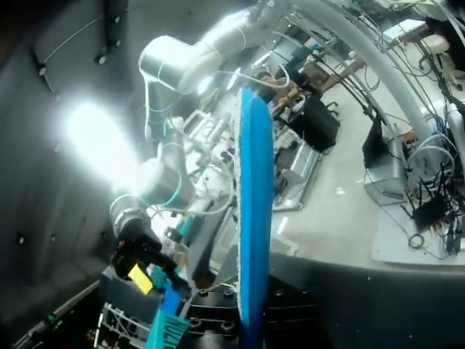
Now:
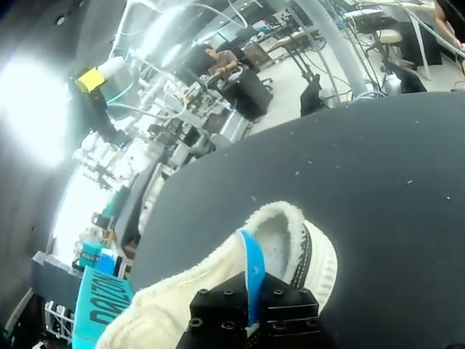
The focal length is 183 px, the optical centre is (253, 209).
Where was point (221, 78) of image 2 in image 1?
[286, 105]
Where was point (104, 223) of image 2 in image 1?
[178, 237]
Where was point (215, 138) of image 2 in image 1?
[286, 173]
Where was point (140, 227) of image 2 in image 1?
[211, 263]
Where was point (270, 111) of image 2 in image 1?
[339, 140]
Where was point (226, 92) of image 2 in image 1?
[292, 123]
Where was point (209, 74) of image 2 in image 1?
[273, 105]
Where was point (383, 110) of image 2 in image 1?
[394, 302]
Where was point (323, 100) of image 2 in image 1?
[386, 144]
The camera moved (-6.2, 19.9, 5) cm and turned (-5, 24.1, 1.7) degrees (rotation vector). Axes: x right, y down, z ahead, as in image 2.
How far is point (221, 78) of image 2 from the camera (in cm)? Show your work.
Match in image 1: (286, 105)
Lens distortion: too large to triangulate
Depth by eye ≈ 179.9 cm
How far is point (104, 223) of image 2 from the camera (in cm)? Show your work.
Match in image 1: (178, 237)
Lens distortion: too large to triangulate
Depth by eye ≈ 389.1 cm
